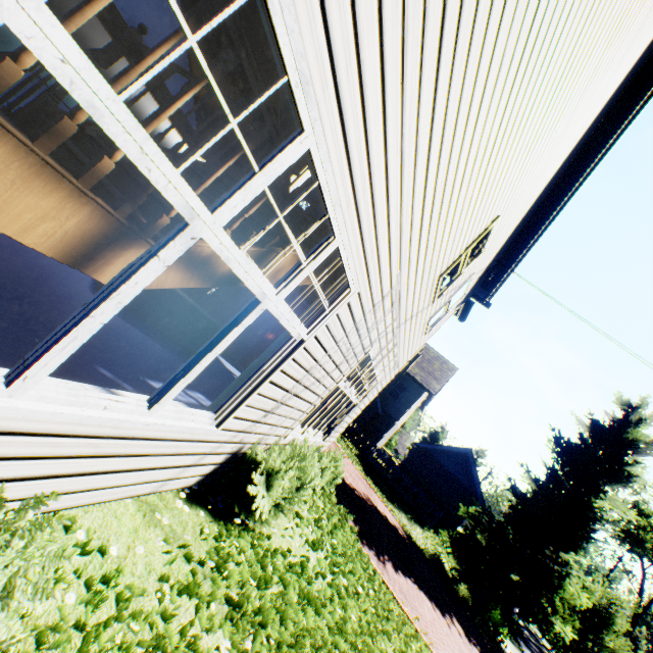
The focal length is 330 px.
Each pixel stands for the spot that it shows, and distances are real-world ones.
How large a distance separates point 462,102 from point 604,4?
2345 millimetres

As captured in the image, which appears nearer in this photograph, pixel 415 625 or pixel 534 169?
pixel 534 169

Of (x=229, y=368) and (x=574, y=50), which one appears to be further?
(x=229, y=368)

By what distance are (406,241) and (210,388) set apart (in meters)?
5.54

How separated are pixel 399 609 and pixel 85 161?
9927 millimetres

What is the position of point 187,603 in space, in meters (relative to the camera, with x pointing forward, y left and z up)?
(2.48, 1.06, -2.11)

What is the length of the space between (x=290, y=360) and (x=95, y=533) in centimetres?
203

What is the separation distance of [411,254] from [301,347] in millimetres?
1778

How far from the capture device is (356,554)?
6.14 m

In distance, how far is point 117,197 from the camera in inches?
80.7

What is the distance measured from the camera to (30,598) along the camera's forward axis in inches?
56.3

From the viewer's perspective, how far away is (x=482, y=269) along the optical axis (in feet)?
26.9

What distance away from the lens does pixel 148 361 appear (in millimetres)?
5641

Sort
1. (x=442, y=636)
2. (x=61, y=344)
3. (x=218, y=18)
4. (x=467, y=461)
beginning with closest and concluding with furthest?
(x=218, y=18)
(x=61, y=344)
(x=442, y=636)
(x=467, y=461)

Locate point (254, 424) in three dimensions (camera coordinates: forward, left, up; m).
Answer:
(3.88, 0.85, -1.17)

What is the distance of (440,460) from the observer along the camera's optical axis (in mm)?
24000

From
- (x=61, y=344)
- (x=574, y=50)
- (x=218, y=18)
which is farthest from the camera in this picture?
(x=574, y=50)

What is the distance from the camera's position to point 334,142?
6.15 feet

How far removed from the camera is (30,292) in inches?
170

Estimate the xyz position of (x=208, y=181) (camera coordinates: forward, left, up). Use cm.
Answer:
(169, 61, 75)

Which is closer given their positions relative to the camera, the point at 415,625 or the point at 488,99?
the point at 488,99

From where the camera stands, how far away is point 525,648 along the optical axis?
2269cm

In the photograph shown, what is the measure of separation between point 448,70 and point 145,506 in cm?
426
